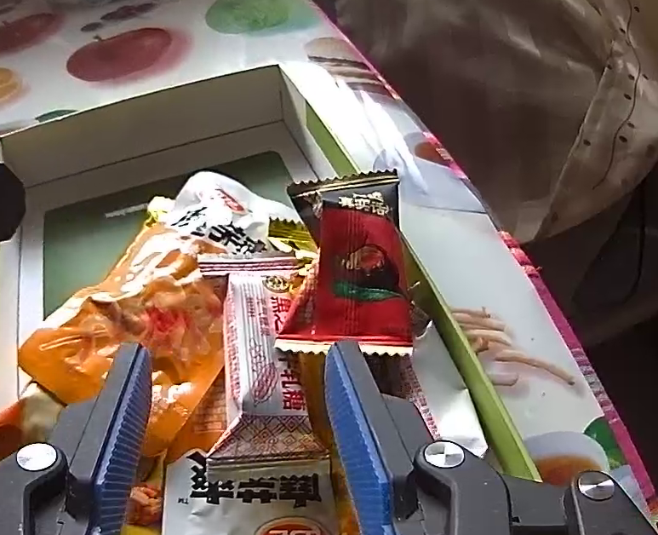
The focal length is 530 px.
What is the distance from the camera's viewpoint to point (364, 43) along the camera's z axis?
1.896 feet

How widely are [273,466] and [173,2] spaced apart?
40.5cm

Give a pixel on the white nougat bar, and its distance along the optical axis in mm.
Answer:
[266,365], 143 mm

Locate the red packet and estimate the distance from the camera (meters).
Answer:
(356, 284), 0.152 meters

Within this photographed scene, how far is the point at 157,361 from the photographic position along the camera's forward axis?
0.149 meters

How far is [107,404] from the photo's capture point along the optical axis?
0.092m

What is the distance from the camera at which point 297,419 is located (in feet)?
0.458

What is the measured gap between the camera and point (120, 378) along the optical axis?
10.0 centimetres

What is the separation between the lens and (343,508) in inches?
5.64

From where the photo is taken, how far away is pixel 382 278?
0.499 ft

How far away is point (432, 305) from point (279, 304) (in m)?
0.046

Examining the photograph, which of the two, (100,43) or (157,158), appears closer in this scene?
(157,158)

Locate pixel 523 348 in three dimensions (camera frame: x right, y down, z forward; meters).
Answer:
(0.073, 0.030, 0.183)

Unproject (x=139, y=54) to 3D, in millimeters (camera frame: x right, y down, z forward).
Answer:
(-133, -153, 336)

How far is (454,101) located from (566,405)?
16.93 inches

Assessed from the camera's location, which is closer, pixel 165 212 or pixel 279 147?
pixel 165 212

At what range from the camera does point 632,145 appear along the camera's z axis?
0.448 metres

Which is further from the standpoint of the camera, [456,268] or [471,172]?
[471,172]

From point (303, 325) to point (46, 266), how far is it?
0.129 metres
